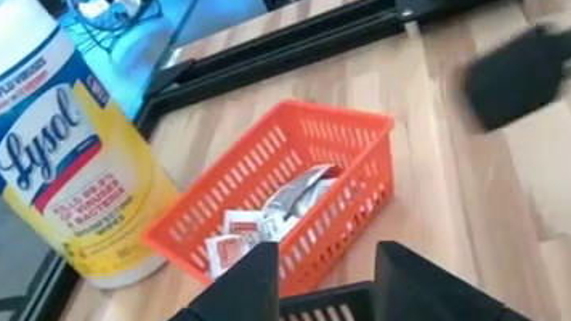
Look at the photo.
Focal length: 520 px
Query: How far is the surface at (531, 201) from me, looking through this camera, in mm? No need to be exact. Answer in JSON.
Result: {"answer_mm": 312}
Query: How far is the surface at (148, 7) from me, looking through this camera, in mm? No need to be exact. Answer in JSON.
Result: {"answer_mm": 4212}
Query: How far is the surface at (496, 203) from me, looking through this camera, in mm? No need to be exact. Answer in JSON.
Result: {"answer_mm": 323}
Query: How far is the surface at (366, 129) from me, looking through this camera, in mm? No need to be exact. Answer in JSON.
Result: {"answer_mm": 353}
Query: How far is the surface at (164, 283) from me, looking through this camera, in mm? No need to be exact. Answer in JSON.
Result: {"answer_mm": 402}
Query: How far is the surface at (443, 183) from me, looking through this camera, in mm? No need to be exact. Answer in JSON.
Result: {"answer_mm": 356}
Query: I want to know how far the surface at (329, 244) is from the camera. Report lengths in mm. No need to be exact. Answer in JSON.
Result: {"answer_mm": 327}
